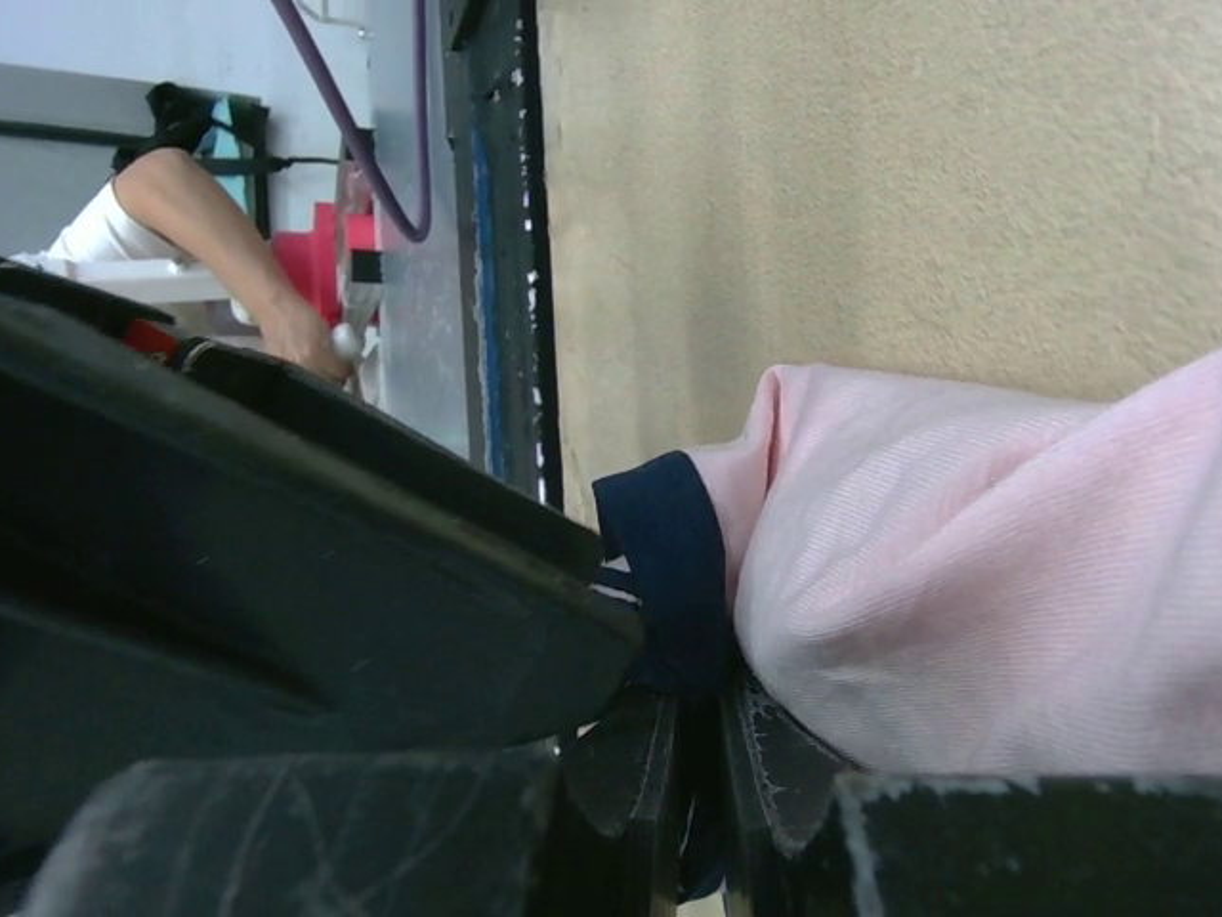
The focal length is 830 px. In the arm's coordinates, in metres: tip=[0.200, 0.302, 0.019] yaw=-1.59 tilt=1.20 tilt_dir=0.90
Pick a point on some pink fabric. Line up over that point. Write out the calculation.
Pink fabric: at (1133, 574)
Going straight down, the gripper lands at: (764, 661)
Offset right in the image ~ 0.079 m
Offset up in the image ~ 0.035 m
Image right, in the arm's axes = (cos(yaw), sin(yaw)) = (cos(-1.59), sin(-1.59)) = (-0.019, -1.000)
Image up, in the arm's axes = (-sin(yaw), cos(yaw)) = (1.000, -0.019)
Move = offset right * image right + offset up * image up = 0.079 * (-0.019, -1.000) + 0.035 * (1.000, -0.019) = (0.033, -0.080) m
New position = tip + move = (0.200, 0.302) + (0.033, -0.080) = (0.233, 0.222) m
Distance to move = sqrt(0.033**2 + (-0.080)**2) = 0.087 m
Lined up to begin with (within 0.02 m)? 0.087 >= 0.02, so no
